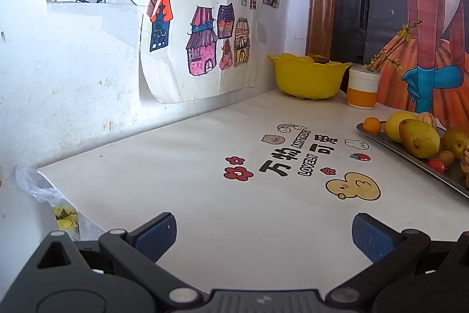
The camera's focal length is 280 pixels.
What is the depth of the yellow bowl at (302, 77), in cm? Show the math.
Physical size ≈ 16.6 cm
Opposite edges: (275, 72), (341, 82)
Apparent size = √((341 − 275)² + (82 − 72)²) = 67 px
Distance from the camera = focal length × physical size ÷ apparent size = 280 × 16.6 ÷ 67 = 69.4 cm
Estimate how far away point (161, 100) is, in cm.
33.3
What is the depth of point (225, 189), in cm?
25.5
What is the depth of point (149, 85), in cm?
31.5
